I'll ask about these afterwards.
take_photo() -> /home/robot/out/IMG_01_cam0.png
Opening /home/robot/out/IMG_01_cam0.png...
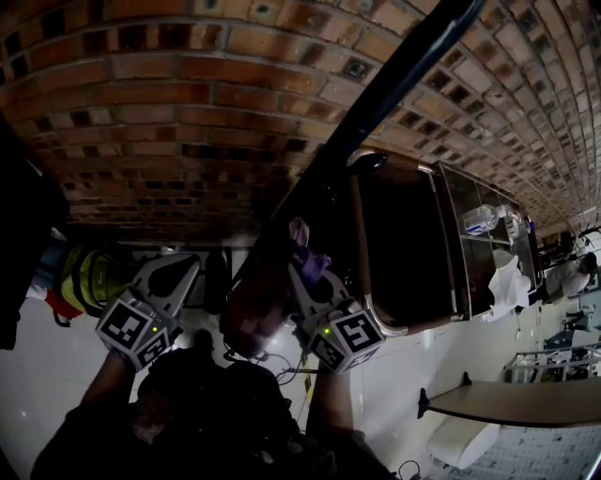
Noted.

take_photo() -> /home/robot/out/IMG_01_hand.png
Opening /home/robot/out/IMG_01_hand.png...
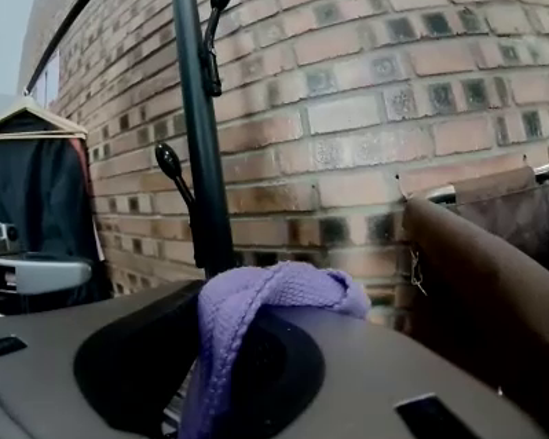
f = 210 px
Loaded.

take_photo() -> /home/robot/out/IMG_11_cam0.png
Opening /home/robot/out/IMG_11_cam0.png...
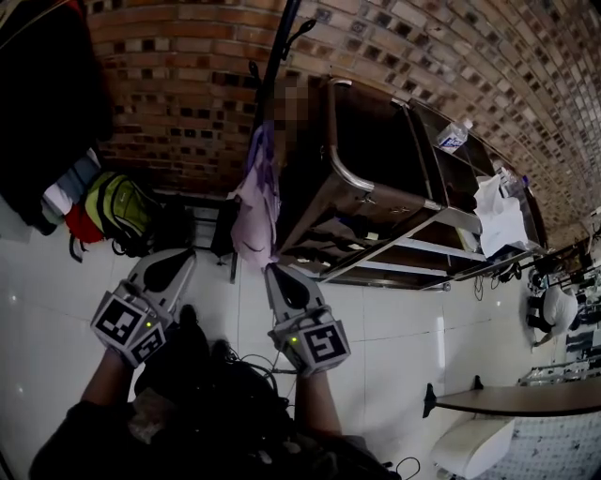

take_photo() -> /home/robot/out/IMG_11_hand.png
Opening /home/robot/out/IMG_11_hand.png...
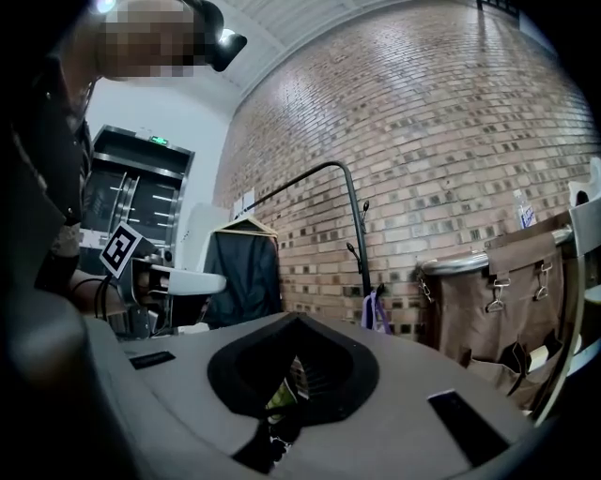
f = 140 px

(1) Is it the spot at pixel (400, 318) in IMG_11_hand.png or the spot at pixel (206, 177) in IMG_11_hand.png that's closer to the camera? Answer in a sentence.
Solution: Between the spot at pixel (206, 177) in IMG_11_hand.png and the spot at pixel (400, 318) in IMG_11_hand.png, the nearer to the camera turns out to be the spot at pixel (400, 318) in IMG_11_hand.png.
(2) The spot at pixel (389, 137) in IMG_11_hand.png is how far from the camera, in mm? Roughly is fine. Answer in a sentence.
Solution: The image puts the spot at pixel (389, 137) in IMG_11_hand.png at a depth of 622 mm.
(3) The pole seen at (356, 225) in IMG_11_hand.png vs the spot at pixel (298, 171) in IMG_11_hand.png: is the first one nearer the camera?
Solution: yes
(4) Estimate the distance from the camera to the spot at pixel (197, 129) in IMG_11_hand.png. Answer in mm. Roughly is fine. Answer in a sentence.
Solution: From where the picture was taken, the spot at pixel (197, 129) in IMG_11_hand.png is about 2308 mm away.
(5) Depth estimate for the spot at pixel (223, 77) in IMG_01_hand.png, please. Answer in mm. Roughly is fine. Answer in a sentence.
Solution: The spot at pixel (223, 77) in IMG_01_hand.png sits 341 mm from the camera.
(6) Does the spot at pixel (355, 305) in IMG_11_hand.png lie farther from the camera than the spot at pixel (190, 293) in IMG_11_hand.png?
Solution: yes
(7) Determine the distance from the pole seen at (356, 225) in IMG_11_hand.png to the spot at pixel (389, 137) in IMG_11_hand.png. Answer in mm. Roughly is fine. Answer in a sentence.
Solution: In the real scene, the pole seen at (356, 225) in IMG_11_hand.png and the spot at pixel (389, 137) in IMG_11_hand.png are separated by 628 mm, point to point.
